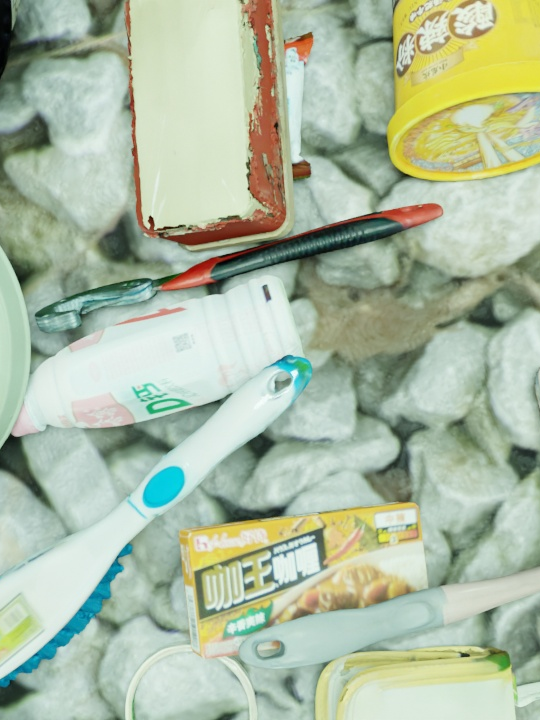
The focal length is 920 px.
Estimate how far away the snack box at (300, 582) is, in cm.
56.6
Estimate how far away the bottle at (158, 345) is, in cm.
59.3
